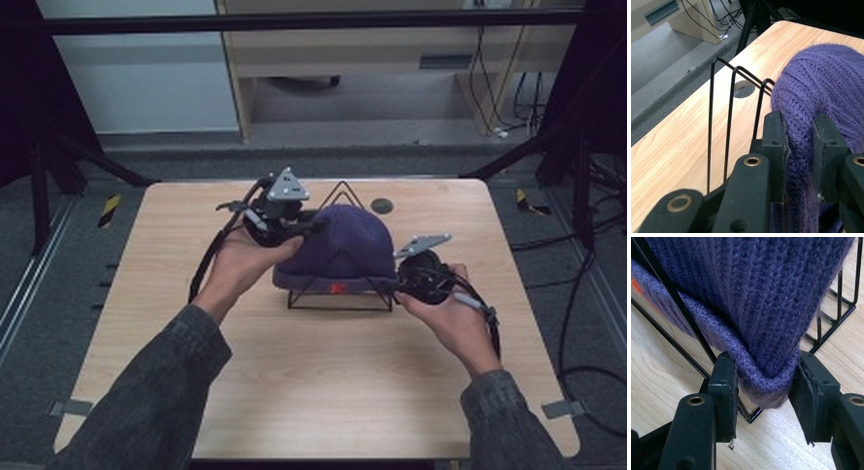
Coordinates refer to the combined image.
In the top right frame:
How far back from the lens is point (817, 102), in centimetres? It's roughly 10.2 centimetres from the lens.
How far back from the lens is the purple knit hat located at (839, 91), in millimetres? About 112 millimetres.
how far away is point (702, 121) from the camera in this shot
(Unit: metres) Its depth is about 0.390 metres.
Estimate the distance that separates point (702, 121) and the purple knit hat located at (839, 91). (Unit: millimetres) Roughly 307 millimetres in a straight line.
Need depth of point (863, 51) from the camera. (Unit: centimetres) Approximately 41.0 centimetres.
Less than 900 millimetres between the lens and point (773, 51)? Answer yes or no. yes
